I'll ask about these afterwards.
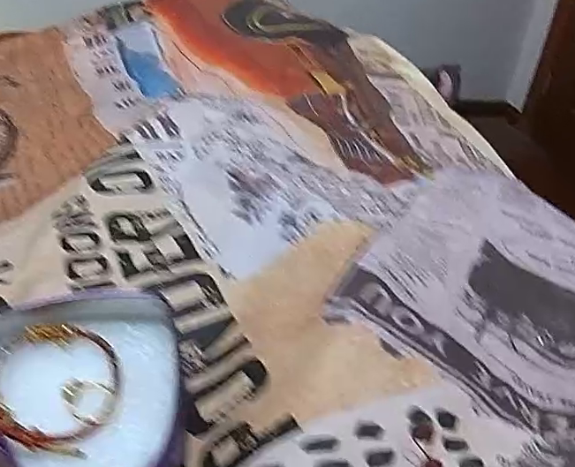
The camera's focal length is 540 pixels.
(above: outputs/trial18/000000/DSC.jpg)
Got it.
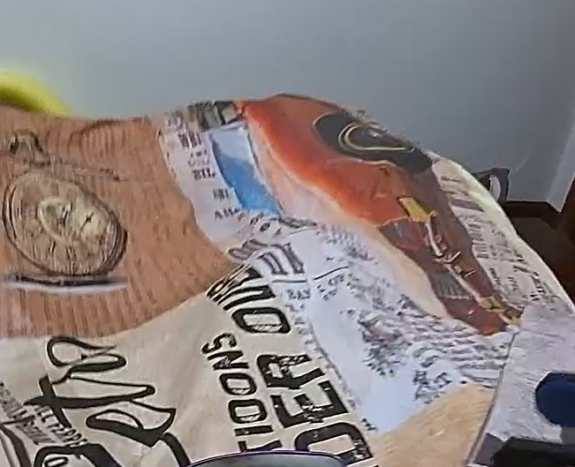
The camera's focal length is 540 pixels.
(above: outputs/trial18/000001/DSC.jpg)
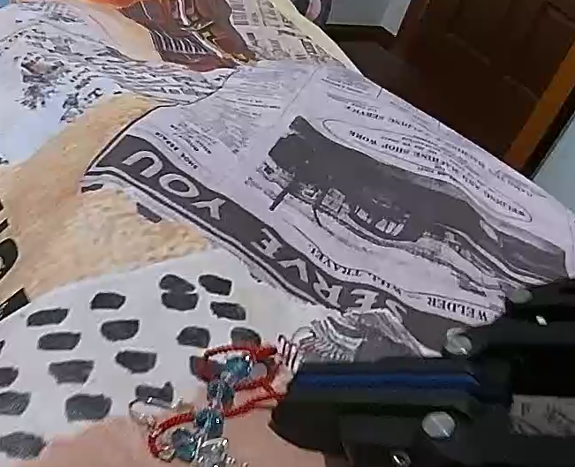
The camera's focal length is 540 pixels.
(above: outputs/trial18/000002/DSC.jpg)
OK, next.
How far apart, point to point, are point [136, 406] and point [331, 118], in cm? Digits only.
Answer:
23.4
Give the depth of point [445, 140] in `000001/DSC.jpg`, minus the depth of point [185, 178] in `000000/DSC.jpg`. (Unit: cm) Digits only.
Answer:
146.9
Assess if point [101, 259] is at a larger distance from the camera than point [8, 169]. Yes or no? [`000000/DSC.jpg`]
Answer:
no
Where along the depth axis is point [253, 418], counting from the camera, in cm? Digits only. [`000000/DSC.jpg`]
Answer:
19.2
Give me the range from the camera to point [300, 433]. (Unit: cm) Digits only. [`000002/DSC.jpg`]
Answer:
13.3
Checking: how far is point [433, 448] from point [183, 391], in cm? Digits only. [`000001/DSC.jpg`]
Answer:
14.6
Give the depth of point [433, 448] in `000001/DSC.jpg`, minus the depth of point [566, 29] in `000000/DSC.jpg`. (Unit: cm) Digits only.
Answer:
-153.7
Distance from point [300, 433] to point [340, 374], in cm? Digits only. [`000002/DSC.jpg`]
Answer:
1.8
